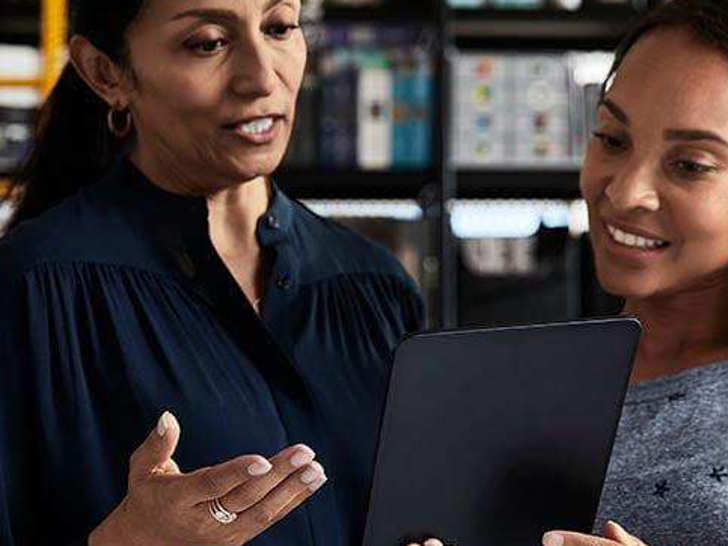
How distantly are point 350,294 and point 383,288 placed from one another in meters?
0.05

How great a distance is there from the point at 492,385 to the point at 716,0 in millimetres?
494

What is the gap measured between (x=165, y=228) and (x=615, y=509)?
463 mm

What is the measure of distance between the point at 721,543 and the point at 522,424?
9.4 inches

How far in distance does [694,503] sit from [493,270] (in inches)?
81.9

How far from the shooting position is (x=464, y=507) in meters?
1.03

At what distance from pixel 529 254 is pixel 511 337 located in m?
2.29

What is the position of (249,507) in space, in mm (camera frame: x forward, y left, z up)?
(899, 73, -150)

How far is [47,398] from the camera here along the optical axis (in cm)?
109

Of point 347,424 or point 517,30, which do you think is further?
point 517,30

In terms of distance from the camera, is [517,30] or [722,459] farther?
[517,30]

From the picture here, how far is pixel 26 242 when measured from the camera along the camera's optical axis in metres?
1.13

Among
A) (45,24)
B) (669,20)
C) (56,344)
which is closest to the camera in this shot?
(56,344)

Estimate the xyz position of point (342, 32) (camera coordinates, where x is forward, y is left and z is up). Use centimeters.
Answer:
(344, 5, 59)

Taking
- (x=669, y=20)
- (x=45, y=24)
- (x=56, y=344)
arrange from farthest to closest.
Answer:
(x=45, y=24)
(x=669, y=20)
(x=56, y=344)

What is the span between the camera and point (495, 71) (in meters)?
3.33

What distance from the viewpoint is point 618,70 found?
1335mm

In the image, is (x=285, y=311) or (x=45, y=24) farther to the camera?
(x=45, y=24)

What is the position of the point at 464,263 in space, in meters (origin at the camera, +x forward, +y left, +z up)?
(3.23, -0.23, 0.02)

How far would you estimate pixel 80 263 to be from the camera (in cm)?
114

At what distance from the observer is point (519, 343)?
102cm

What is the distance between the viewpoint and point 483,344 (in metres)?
1.00

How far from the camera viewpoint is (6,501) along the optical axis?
3.50 ft
